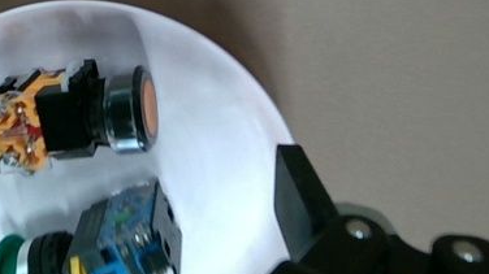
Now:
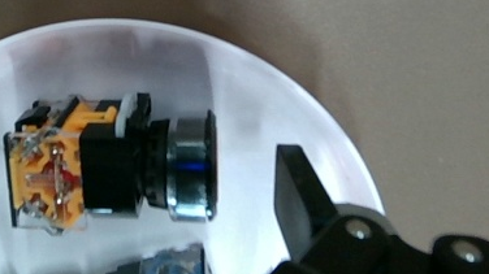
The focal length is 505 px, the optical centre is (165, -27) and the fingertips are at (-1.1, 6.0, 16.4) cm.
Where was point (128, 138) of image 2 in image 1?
[71, 92]
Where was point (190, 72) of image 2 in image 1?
[128, 39]
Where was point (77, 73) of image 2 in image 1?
[37, 50]
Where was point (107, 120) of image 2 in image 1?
[57, 81]
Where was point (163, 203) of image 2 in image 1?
[105, 140]
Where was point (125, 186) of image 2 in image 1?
[76, 131]
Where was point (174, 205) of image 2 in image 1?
[114, 141]
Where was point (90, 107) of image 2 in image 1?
[48, 75]
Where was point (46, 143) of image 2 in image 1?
[11, 104]
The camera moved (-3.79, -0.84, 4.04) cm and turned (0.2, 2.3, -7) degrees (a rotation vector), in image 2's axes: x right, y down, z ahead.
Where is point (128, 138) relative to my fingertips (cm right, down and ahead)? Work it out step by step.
Same point in image 1: (71, 92)
Lens distortion: small
Without the rotation = (71, 92) rotated by (-0.2, -2.3, 7) degrees = (36, 81)
Parallax in x = 36 − 128 = -92 px
Pixels from centre = 36 − 165 = -129 px
Depth = (focal length × move right − pixels from centre × move ahead) / parallax = (505 × (-3.79) − (-129) × 4.04) / (-92) = (-1913.95 − (-521.16)) / (-92) = -1392.79 / (-92) = 15.1 cm
Right of the camera = (x − centre x) × depth / focal length = (128 − 165) × 15.1 / 505 = -1.1 cm
Down from the camera = (y − centre y) × depth / focal length = (138 − (-27)) × 15.1 / 505 = 4.9 cm
From the fingertips = (right, down, depth) − fingertips = (-1.1, 4.9, 15.1) − (-1.1, 6.0, 16.4) = (0.0, -1.1, -1.3) cm
Between the fingers? maybe
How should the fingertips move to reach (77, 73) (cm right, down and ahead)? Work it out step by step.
Same point in image 1: (37, 50)
Lens distortion: small
Without the rotation = (37, 50) rotated by (-0.2, -2.3, 7) degrees = (6, 35)
Parallax in x = 6 − 77 = -71 px
Pixels from centre = 6 − 165 = -159 px
Depth = (focal length × move right − pixels from centre × move ahead) / parallax = (505 × (-3.79) − (-159) × 4.04) / (-71) = (-1913.95 − (-642.36)) / (-71) = -1271.59 / (-71) = 17.9 cm
Right of the camera = (x − centre x) × depth / focal length = (77 − 165) × 17.9 / 505 = -3.1 cm
Down from the camera = (y − centre y) × depth / focal length = (73 − (-27)) × 17.9 / 505 = 3.5 cm
From the fingertips = (right, down, depth) − fingertips = (-3.1, 3.5, 17.9) − (-1.1, 6.0, 16.4) = (-2.0, -2.5, 1.5) cm
Between the fingers? no
